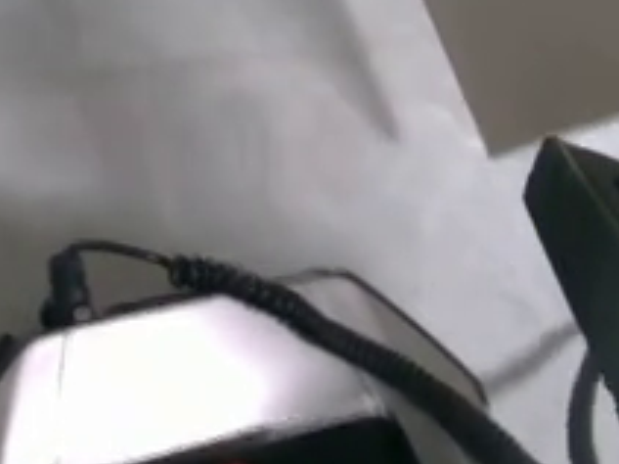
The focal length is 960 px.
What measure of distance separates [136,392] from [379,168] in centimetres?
48.8

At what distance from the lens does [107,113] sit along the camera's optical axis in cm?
86.0

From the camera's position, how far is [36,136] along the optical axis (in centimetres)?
82.1

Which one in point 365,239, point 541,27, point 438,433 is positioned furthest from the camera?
point 365,239

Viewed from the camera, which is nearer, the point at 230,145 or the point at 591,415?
the point at 230,145

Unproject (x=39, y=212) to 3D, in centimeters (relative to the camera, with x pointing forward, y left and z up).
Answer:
(81.2, 23.6, 1.7)

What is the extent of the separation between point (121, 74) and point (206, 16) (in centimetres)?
11.3

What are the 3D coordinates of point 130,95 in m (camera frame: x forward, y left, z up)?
(0.875, 0.167, 0.127)

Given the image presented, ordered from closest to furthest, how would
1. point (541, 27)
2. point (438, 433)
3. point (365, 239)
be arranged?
point (438, 433)
point (541, 27)
point (365, 239)

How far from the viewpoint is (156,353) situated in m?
0.596

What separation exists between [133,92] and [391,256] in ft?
1.026

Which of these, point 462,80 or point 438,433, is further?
point 462,80

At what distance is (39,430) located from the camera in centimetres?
54.9

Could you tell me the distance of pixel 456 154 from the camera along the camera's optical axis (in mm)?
1067

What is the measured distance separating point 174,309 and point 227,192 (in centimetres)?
32.8

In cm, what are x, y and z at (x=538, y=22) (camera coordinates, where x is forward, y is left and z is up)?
(83.3, -18.2, 17.3)

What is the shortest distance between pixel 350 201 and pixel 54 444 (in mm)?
499

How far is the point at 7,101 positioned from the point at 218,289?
12.58 inches

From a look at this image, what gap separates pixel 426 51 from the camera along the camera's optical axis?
3.496ft

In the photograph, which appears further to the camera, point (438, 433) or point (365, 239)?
point (365, 239)

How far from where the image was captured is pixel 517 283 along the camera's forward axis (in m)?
1.082

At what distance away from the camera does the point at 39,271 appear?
0.803 metres

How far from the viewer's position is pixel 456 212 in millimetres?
1054
